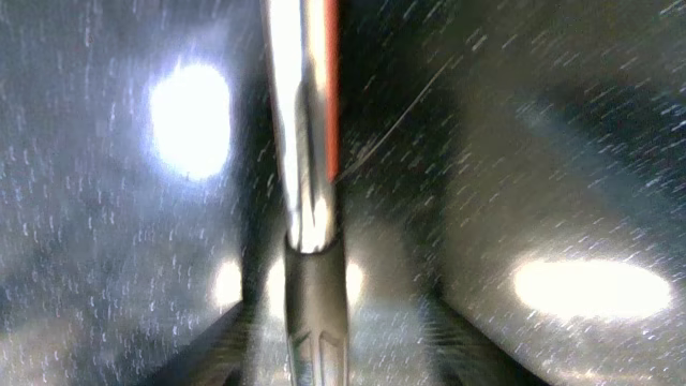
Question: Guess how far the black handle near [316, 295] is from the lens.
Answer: around 9.7 centimeters

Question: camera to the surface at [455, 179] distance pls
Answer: around 8.1 centimeters

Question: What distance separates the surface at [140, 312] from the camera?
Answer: around 10.5 centimeters

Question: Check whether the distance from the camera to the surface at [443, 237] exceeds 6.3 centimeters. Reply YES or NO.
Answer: YES

